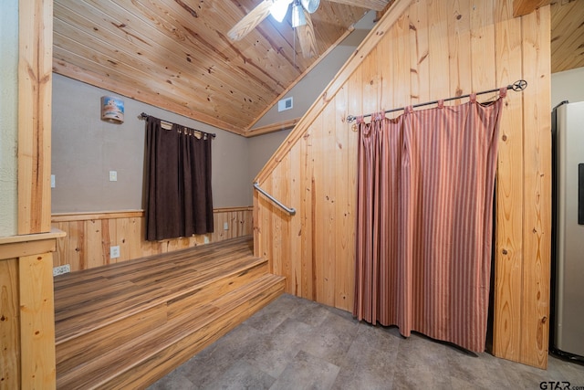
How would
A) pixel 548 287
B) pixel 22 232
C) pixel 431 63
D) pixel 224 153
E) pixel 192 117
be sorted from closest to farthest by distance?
pixel 22 232, pixel 548 287, pixel 431 63, pixel 192 117, pixel 224 153

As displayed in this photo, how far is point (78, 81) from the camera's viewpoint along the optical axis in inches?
83.9

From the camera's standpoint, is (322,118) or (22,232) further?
(322,118)

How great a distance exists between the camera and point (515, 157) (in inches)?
52.2

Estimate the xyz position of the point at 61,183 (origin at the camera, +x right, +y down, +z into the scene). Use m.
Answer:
(-2.32, -0.12, 2.05)

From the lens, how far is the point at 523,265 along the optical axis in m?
1.31

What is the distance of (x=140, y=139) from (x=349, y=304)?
3110 millimetres

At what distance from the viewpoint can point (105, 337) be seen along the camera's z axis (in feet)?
4.00

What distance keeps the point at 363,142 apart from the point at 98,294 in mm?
2488

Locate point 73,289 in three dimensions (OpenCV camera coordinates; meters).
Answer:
(-1.84, 0.79, 1.72)

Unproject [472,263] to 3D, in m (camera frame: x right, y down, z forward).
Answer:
(1.21, 0.46, 1.36)

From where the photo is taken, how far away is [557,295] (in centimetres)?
133

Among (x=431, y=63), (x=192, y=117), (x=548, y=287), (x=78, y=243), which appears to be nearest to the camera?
(x=548, y=287)

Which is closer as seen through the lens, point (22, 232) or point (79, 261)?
point (22, 232)

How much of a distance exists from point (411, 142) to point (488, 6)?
1007 mm

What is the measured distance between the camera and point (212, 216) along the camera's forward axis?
10.8 ft

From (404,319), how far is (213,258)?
206cm

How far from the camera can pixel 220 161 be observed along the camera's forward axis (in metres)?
3.62

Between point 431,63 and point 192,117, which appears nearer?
point 431,63

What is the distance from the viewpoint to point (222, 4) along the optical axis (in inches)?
83.0

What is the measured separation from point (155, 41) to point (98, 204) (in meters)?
1.88

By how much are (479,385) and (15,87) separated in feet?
8.51

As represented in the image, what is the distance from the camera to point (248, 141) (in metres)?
4.17
